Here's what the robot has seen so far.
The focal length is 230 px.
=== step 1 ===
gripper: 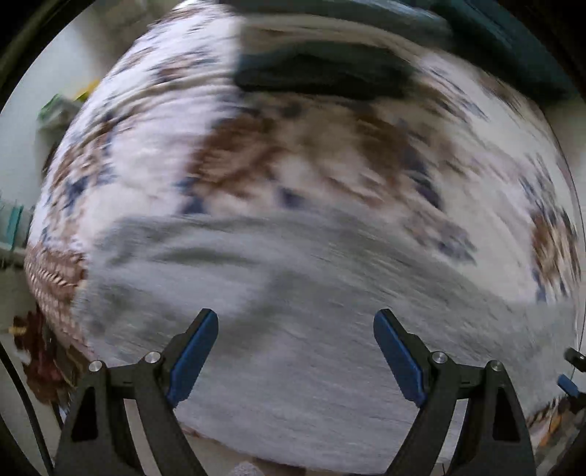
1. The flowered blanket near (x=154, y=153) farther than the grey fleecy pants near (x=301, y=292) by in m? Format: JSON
{"estimate_m": 0.056}
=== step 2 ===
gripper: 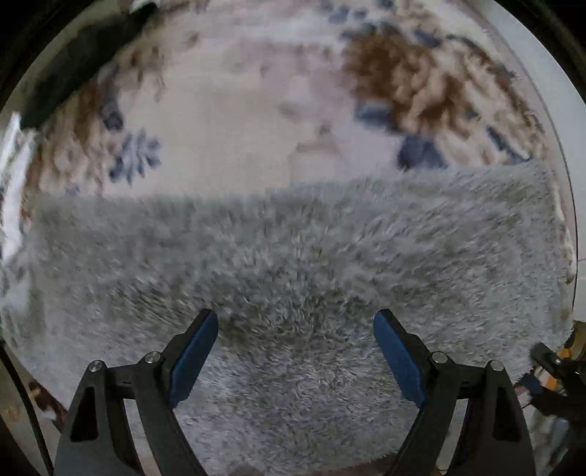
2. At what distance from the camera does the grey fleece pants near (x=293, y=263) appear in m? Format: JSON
{"estimate_m": 0.144}
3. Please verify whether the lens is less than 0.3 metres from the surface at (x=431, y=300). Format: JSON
{"estimate": true}
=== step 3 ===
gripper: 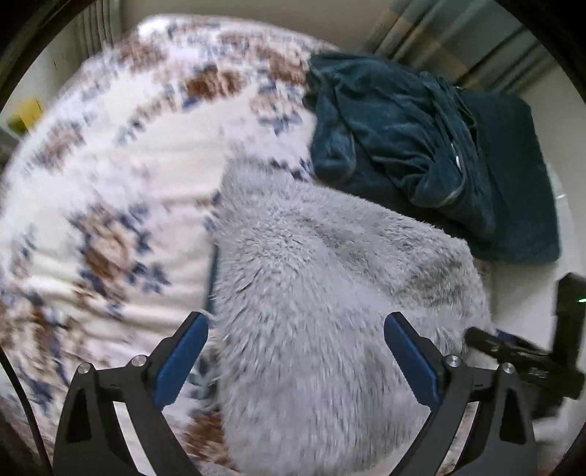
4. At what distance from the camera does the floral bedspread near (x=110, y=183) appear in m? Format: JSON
{"estimate_m": 0.292}
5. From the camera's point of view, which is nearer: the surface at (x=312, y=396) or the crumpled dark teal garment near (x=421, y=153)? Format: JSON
{"estimate": "surface at (x=312, y=396)"}
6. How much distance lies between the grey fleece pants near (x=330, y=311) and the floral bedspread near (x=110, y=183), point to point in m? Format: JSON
{"estimate_m": 0.412}
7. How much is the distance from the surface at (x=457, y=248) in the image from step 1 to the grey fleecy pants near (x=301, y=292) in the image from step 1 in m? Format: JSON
{"estimate_m": 0.205}
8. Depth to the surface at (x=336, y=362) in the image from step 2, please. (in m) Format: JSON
{"estimate_m": 0.147}
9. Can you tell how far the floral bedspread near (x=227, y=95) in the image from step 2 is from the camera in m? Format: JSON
{"estimate_m": 0.139}
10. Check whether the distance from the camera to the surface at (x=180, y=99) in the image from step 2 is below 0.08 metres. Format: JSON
{"estimate": false}
